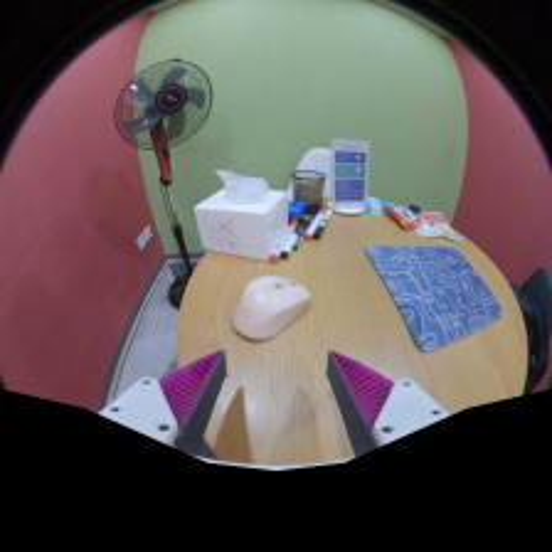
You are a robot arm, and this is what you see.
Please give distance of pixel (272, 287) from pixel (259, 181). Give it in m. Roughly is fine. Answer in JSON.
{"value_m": 0.18}
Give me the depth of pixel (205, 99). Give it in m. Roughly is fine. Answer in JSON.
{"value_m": 0.66}
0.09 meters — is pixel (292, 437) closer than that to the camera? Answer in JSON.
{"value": false}
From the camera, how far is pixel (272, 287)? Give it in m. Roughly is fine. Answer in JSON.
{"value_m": 0.28}
